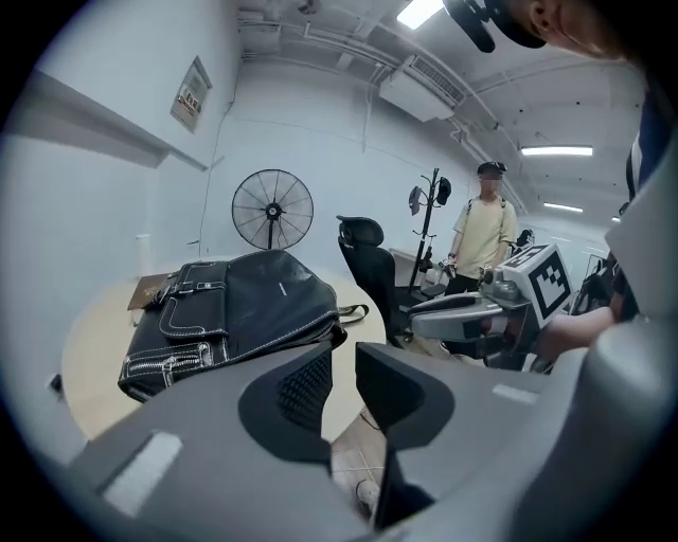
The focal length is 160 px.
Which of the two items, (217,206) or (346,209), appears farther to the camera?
(346,209)

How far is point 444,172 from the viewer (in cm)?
221.8

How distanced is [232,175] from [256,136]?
0.506 metres

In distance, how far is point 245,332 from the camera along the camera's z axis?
164 mm

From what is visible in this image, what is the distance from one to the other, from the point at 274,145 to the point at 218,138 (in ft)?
2.087

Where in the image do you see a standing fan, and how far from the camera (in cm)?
(272, 211), 138.0 cm

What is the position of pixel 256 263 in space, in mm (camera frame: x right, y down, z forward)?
(-175, -9, 310)

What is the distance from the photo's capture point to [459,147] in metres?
2.183

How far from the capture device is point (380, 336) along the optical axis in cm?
37.0

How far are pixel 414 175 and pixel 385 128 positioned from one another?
0.794m

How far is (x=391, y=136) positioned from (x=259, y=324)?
2.598 meters

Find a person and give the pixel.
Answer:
[484, 229]

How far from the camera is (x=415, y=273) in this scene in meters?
1.620

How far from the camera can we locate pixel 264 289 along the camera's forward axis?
0.856ft

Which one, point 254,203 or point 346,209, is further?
point 346,209

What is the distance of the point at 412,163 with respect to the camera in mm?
2000

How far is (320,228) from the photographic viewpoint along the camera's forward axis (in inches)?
73.16

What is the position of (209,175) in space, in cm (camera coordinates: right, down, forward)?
(-137.4, -96.7, 124.4)

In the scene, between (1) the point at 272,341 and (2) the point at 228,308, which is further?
(2) the point at 228,308
